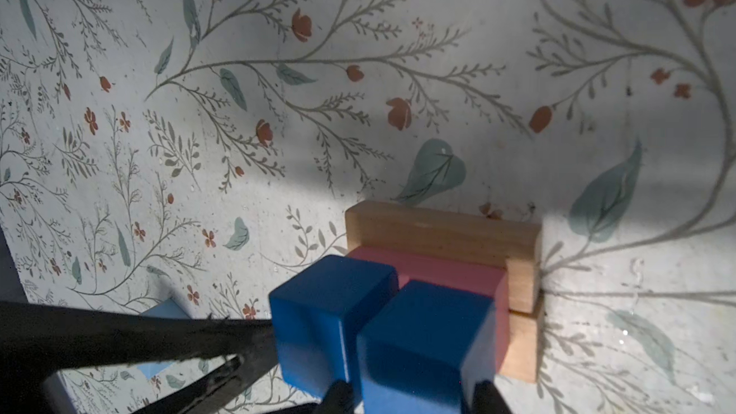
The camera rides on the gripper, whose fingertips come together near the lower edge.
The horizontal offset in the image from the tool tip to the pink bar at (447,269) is 13 millimetres to the right.
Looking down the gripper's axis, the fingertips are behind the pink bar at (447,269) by 39 millimetres.
